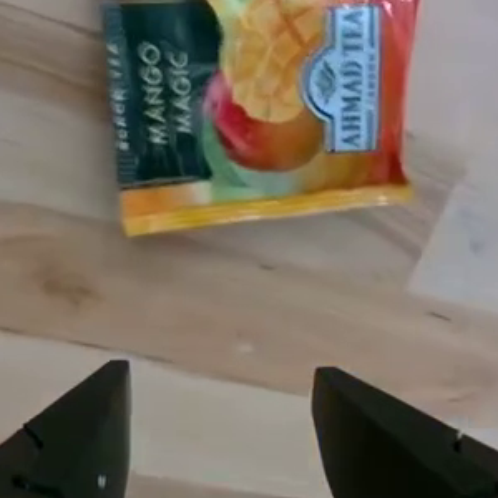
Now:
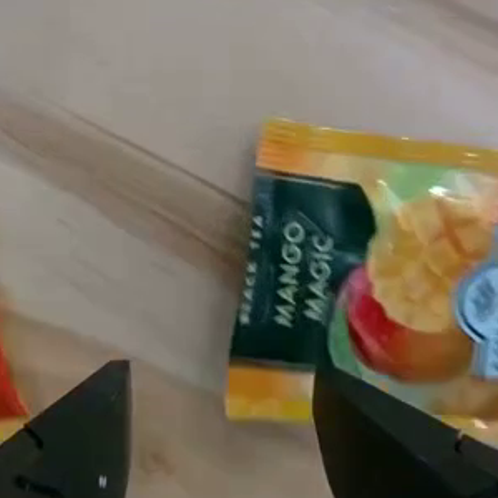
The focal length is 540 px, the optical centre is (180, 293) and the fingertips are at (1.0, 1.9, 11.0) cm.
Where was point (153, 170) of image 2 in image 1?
[2, 17]
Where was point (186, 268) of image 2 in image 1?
[56, 109]
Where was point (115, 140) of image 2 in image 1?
out of view
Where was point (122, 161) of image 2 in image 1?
out of view
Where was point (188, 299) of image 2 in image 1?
[66, 139]
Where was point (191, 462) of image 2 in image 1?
[110, 285]
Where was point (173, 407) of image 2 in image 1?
[80, 242]
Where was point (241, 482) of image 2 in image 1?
[157, 292]
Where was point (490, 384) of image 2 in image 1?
[341, 156]
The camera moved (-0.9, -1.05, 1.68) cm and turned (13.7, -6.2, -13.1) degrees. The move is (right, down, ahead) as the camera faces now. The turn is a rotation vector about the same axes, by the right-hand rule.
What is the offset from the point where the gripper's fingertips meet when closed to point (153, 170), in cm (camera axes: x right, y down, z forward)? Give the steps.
Same point in image 1: (2, 17)
Lens distortion: small
Without the rotation = (2, 17) rotated by (-13.7, 6.2, 13.1) degrees = (123, 146)
Disparity in x = 123 - 153 = -30 px
Pixels from centre = 123 - 180 = -57 px
Depth = (focal length · move right - pixels from centre · move ahead) / disparity = (540 · (-0.9) - (-57) · 1.68) / (-30) = (-486 - (-95.76)) / (-30) = -390.24 / (-30) = 13.0 cm
Right of the camera = (x - centre x) · depth / focal length = (153 - 180) · 13.0 / 540 = -0.7 cm
Down from the camera = (y - centre y) · depth / focal length = (170 - 293) · 13.0 / 540 = -3.0 cm
From the fingertips = (right, down, depth) - fingertips = (-0.7, -3.0, 13.0) - (1.0, 1.9, 11.0) = (-1.7, -4.9, 2.0) cm
Between the fingers? no
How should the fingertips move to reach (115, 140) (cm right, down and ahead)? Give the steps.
Same point in image 1: out of view, so can't triangulate
Depth by eye ≈ 12.1 cm
Right of the camera = (x - centre x) · depth / focal length = (115 - 180) · 12.1 / 540 = -1.5 cm
Down from the camera = (y - centre y) · depth / focal length = (140 - 293) · 12.1 / 540 = -3.4 cm
From the fingertips = (right, down, depth) - fingertips = (-1.5, -3.4, 12.1) - (1.0, 1.9, 11.0) = (-2.5, -5.3, 1.1) cm
Between the fingers? no
